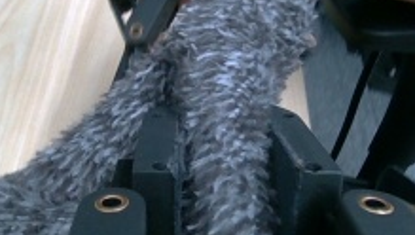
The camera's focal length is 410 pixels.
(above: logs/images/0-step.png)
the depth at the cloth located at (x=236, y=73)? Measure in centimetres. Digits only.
10.1

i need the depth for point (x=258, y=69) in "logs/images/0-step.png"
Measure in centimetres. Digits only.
10.6

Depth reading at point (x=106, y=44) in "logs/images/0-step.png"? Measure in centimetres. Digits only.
32.7

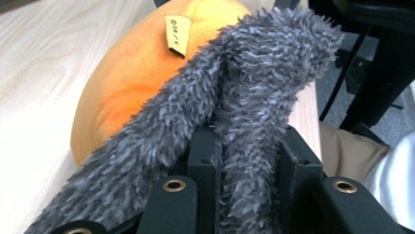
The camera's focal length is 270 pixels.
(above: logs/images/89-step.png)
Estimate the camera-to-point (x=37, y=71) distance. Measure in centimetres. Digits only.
22.9

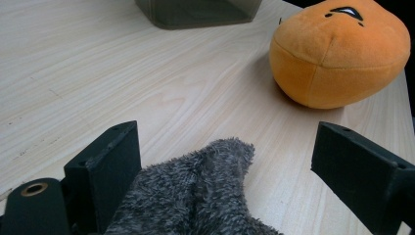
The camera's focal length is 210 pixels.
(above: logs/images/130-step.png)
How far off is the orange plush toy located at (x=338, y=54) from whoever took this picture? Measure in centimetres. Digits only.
17.5

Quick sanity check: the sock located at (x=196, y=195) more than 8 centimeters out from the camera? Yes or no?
Yes

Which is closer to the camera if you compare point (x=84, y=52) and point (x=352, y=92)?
point (x=352, y=92)

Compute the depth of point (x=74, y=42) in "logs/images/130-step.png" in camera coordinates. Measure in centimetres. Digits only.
25.6

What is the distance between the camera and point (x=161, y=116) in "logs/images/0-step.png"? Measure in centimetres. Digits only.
10.0

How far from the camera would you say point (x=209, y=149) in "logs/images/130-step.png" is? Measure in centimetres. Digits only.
15.5

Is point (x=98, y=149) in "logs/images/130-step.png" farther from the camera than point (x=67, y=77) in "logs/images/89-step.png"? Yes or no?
No

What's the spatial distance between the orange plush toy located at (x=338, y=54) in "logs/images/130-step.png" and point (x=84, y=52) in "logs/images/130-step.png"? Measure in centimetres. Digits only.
26.3

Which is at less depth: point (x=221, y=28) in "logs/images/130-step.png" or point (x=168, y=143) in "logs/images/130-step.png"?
point (x=168, y=143) in "logs/images/130-step.png"

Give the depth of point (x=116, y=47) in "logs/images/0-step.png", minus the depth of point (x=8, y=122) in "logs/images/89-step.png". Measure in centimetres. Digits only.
12.7

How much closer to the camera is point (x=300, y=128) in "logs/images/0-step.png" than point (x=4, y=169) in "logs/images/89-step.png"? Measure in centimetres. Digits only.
8.5

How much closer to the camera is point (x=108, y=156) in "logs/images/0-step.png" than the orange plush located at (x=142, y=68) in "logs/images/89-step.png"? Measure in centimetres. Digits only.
2.3

